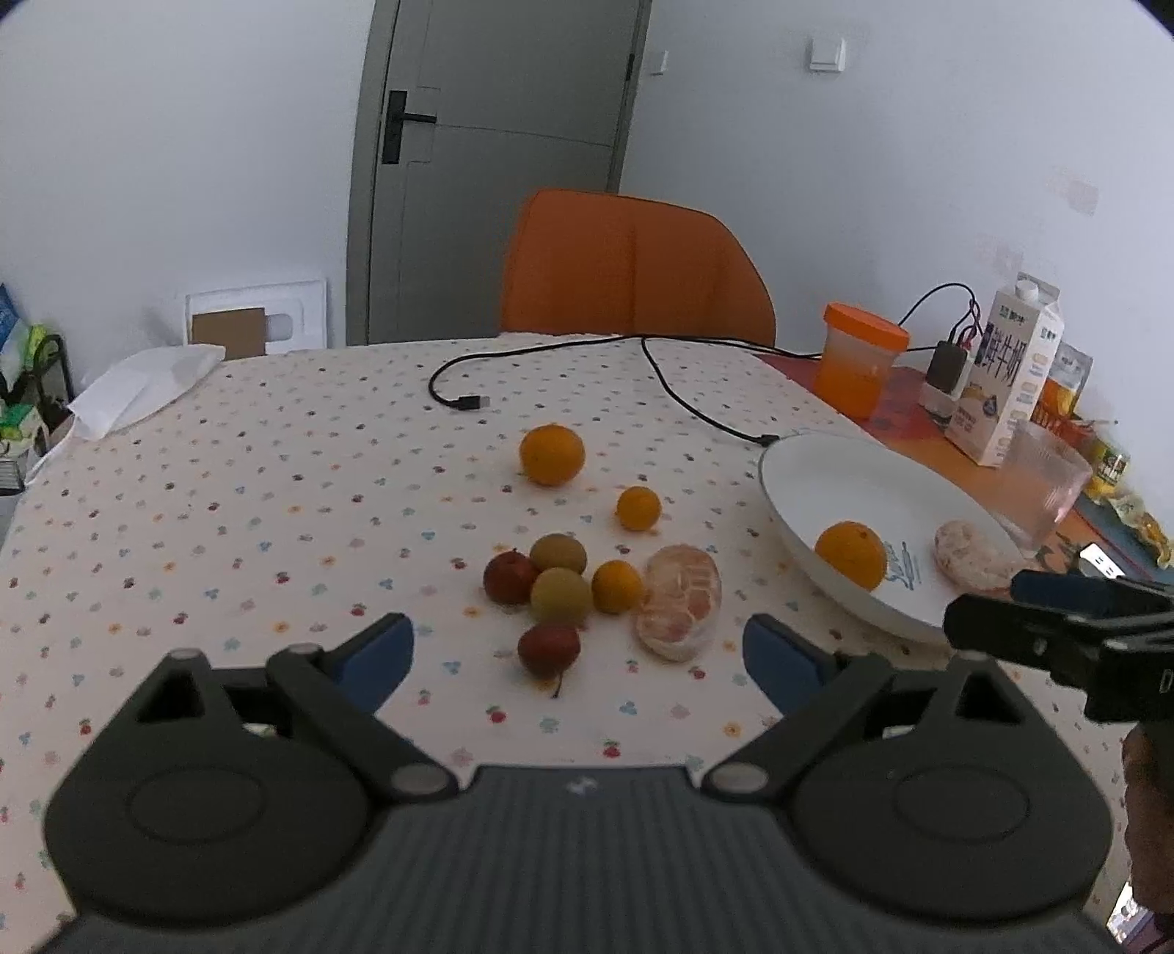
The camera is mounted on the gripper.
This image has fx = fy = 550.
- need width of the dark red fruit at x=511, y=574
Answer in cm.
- My estimate is 2.2 cm.
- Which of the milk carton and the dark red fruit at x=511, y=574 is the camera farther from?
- My answer is the milk carton.
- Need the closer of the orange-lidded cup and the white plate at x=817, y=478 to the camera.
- Should be the white plate.
